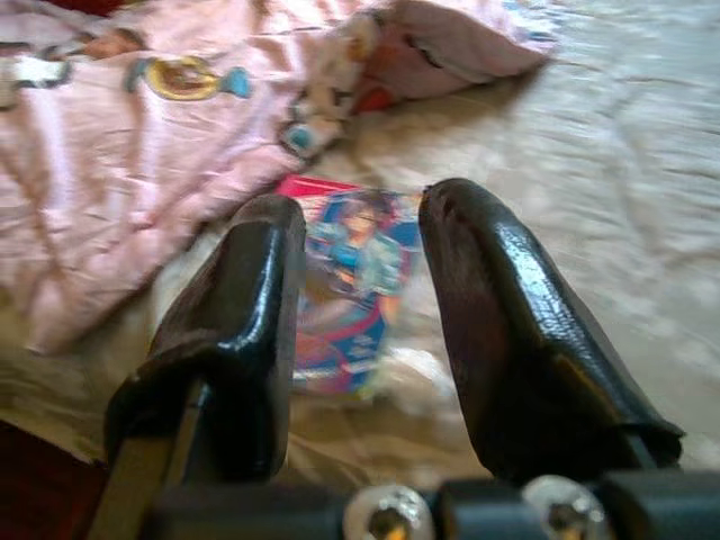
Has the book at pixel 339,282 got more than 680 millimetres of space between it and the camera? (Y/N)
=> N
Where along the depth axis is the spot at 547,186, counting from the camera? No need to be exact.
=> 454 millimetres
How far off is the spot at 109,91 from whoever took this picture? No need to be exact.
=> 480 millimetres
how far away is the spot at 540,91 from the book at pixel 339,282
No need to be exact.
=> 411 millimetres
I want to know how far the spot at 501,60 is from the spot at 109,91. No need to be exact.
=> 442 millimetres
